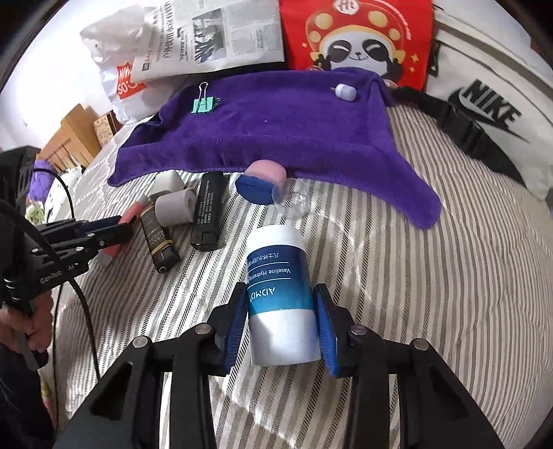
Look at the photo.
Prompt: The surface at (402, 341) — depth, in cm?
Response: 10.3 cm

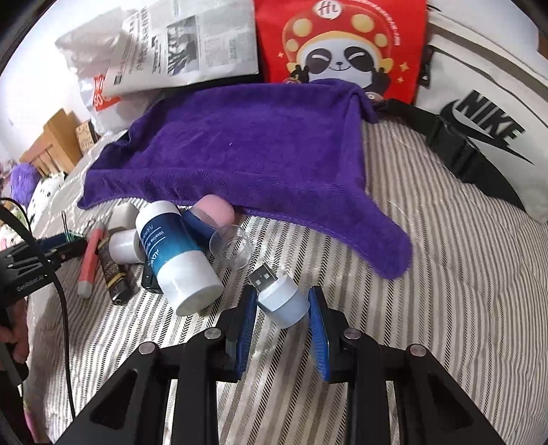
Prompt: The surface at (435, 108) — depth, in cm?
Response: 20.9 cm

